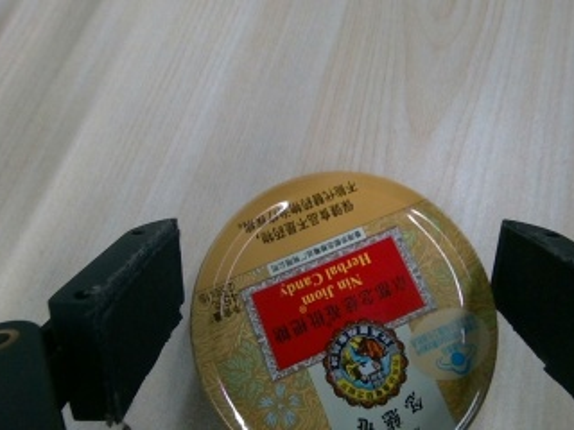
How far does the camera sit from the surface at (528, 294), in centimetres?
Somewhere near 7.9 cm.
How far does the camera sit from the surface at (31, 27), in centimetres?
14.1 cm, roughly.
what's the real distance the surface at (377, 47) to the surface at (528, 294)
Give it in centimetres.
9.8 cm
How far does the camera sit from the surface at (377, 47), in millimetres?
137 mm.
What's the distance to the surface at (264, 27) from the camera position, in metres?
It's roughly 0.140 m from the lens.
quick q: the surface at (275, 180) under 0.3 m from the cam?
Yes.
